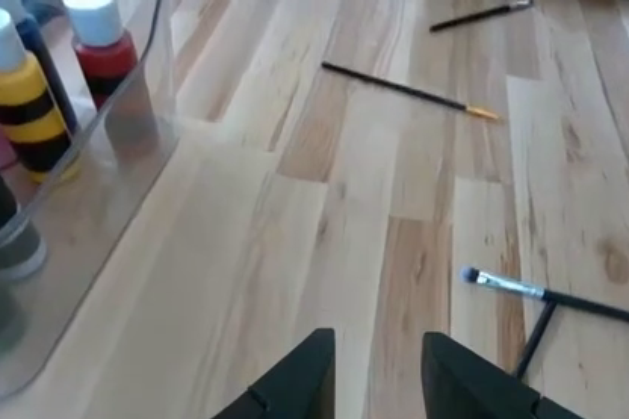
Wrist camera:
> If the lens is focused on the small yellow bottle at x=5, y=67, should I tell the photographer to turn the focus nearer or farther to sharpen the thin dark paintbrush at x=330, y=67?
farther
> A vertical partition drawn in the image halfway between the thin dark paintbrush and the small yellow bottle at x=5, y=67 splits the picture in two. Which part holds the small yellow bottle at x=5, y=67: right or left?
left
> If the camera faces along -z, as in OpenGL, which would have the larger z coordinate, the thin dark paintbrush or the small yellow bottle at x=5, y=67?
the small yellow bottle
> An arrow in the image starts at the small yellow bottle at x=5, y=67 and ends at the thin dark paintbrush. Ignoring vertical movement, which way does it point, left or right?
right
